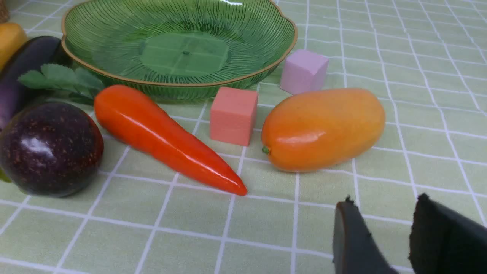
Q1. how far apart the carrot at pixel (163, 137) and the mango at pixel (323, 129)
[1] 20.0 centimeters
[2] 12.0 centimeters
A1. [2] 12.0 centimeters

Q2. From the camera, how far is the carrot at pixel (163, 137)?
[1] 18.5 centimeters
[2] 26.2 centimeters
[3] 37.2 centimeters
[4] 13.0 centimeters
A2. [2] 26.2 centimeters

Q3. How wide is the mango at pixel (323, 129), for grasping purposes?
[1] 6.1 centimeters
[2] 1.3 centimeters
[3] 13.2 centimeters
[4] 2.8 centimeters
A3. [1] 6.1 centimeters

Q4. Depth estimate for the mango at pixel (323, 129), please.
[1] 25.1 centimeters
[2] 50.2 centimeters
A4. [1] 25.1 centimeters

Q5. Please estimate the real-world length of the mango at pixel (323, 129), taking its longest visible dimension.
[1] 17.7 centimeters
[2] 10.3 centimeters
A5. [2] 10.3 centimeters

